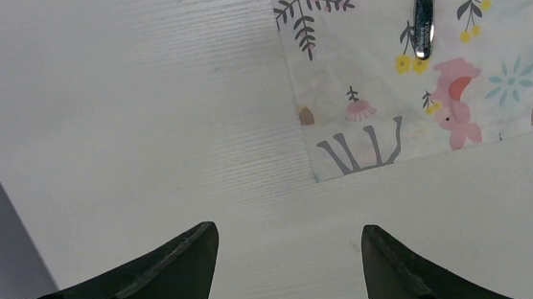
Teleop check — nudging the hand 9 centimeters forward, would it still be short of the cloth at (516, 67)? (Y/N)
Y

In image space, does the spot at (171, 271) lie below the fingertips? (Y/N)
Y

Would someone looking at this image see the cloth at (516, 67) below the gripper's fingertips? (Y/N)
N

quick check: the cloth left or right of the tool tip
right

